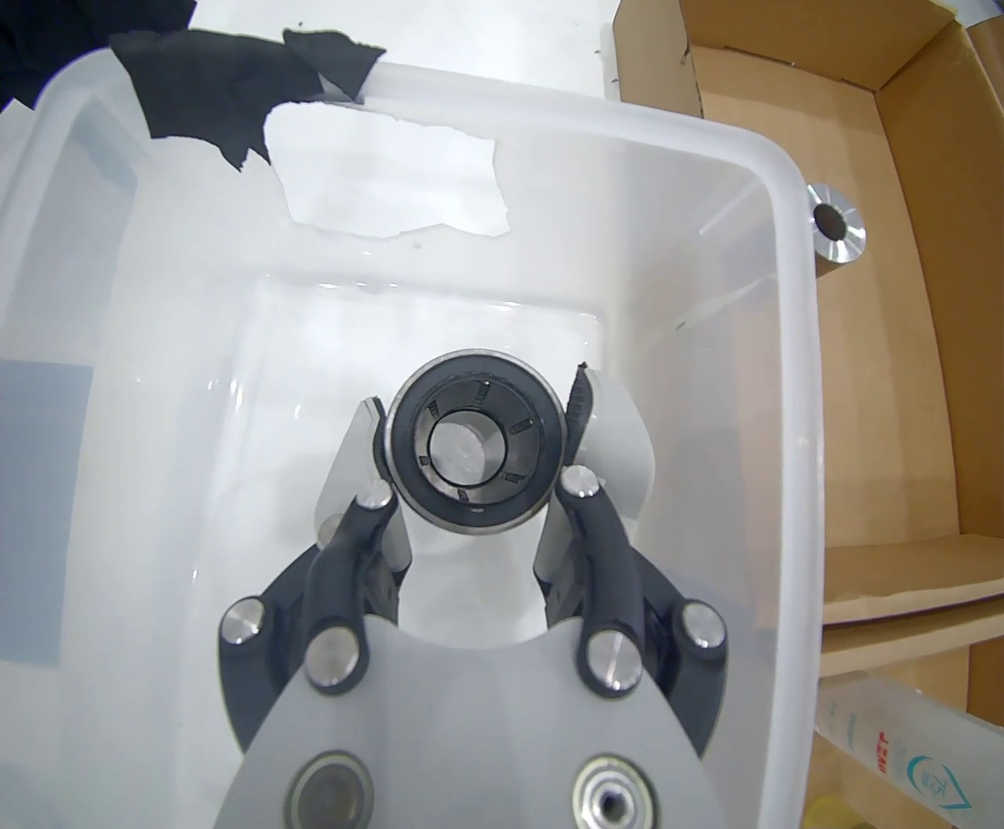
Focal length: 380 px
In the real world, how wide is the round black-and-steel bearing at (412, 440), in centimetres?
I'd say 5 cm.
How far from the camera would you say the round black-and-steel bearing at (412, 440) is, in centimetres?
The camera is 10 cm from the round black-and-steel bearing at (412, 440).
